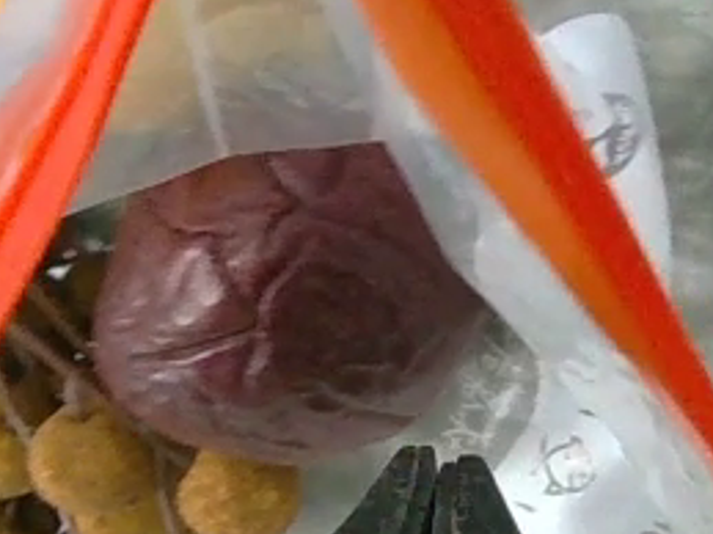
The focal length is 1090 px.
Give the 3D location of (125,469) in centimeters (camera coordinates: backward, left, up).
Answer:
(-20.8, 4.3, -3.8)

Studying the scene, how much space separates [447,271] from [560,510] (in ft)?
0.157

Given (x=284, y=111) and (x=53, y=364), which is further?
(x=53, y=364)

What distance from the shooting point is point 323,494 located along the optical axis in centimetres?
20.9

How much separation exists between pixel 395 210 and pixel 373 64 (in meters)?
0.023

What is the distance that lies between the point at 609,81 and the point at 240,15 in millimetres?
60

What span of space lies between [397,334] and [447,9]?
0.049 metres

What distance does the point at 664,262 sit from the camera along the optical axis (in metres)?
0.152

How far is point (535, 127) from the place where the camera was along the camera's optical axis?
0.155 m

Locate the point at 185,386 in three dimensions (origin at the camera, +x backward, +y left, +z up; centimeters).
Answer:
(-16.6, 2.5, -1.8)

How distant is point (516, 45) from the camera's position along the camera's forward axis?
15.7 centimetres

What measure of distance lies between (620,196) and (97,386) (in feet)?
0.362

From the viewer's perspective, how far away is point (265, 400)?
165 millimetres

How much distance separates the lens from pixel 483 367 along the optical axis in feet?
0.624

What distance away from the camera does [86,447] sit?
208mm

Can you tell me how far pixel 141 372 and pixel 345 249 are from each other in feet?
0.121

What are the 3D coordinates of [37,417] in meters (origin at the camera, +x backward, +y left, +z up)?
(-0.220, 0.062, -0.030)

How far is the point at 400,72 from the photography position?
0.167m

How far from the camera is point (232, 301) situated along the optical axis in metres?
0.162
